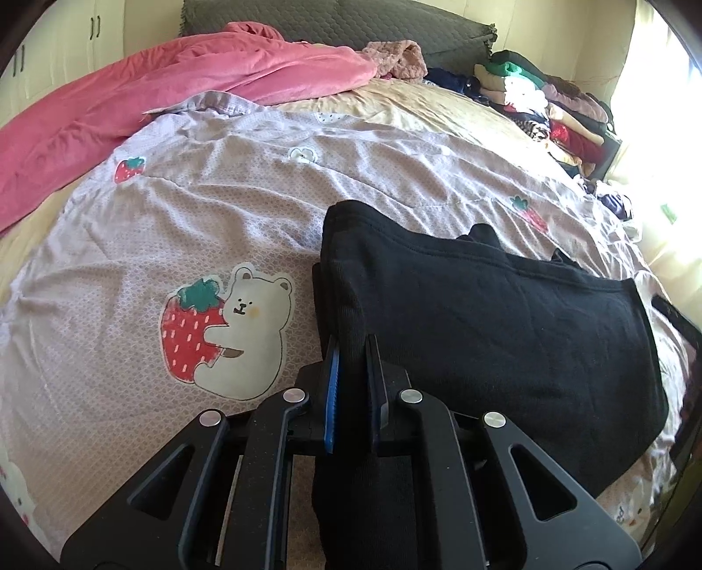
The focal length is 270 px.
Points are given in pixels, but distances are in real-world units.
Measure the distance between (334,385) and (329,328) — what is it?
60 millimetres

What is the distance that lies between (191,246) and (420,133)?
397 mm

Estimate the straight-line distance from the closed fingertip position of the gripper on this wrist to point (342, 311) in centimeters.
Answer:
2.1

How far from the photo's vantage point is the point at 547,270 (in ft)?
0.683

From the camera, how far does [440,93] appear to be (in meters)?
1.041

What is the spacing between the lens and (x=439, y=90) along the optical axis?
3.690ft

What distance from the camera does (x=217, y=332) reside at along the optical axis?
149 millimetres

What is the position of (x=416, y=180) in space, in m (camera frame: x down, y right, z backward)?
(-0.111, 0.074, -0.283)

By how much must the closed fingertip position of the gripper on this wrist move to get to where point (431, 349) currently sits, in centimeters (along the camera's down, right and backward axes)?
(0.3, 4.4, -0.6)

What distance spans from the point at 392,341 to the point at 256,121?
401mm

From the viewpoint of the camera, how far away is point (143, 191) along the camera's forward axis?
224 millimetres

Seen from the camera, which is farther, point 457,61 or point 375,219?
point 457,61

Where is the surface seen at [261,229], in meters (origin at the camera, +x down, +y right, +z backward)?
(-0.038, -0.069, -0.200)

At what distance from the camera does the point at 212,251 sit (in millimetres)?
185

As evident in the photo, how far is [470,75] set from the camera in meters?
1.308

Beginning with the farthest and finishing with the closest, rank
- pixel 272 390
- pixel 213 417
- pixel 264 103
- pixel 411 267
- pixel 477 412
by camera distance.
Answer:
1. pixel 264 103
2. pixel 411 267
3. pixel 272 390
4. pixel 477 412
5. pixel 213 417

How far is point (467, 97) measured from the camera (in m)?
1.171

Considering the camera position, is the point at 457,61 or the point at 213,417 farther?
the point at 457,61

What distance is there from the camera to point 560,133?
3.468 ft

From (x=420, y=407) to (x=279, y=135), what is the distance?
1.216 feet

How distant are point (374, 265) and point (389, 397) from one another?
98mm

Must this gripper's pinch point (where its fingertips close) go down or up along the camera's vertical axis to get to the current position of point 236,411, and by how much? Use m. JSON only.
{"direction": "down", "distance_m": 0.036}

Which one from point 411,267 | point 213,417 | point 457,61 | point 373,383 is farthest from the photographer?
point 457,61

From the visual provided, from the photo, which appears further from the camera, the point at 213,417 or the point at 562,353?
the point at 562,353

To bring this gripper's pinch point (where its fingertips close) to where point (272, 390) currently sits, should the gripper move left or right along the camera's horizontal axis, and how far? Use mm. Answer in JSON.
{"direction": "left", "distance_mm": 42}

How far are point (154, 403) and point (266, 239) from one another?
0.461 feet

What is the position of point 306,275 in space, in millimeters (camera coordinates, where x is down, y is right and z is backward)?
(-3, -31, -185)
